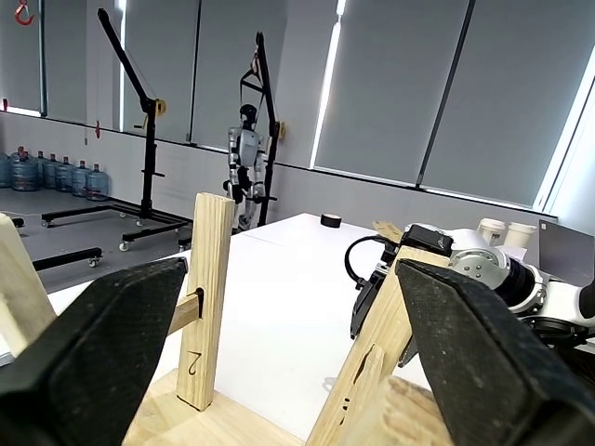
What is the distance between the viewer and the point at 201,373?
266mm

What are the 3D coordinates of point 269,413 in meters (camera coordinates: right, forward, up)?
(-0.030, 0.295, -0.177)

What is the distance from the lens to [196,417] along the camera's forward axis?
0.862 ft

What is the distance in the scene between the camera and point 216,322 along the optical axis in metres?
0.26

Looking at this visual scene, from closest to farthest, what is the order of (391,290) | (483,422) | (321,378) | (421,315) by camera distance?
(483,422)
(421,315)
(391,290)
(321,378)

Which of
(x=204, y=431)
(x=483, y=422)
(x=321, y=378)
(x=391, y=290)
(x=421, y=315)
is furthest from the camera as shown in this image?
(x=321, y=378)

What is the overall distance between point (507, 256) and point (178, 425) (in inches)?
15.45

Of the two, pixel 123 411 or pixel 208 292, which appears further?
pixel 208 292

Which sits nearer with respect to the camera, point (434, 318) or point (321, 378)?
point (434, 318)

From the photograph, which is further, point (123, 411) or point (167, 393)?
point (167, 393)

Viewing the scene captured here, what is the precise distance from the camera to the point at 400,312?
186 millimetres

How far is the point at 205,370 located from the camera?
0.868ft

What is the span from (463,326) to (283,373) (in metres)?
0.33

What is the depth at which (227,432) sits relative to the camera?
0.839 feet

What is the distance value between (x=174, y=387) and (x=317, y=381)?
16.5 centimetres

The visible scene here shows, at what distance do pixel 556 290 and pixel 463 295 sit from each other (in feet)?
1.28

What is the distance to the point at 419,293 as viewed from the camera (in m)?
0.08

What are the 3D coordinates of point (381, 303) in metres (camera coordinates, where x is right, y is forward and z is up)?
(0.057, 0.192, -0.041)

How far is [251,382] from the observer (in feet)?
1.06

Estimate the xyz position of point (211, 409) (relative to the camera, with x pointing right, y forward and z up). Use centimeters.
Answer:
(-8.3, 27.3, -16.0)

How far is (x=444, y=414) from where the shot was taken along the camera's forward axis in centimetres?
6.8

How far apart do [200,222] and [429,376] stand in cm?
19.6

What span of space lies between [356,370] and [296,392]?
150 millimetres
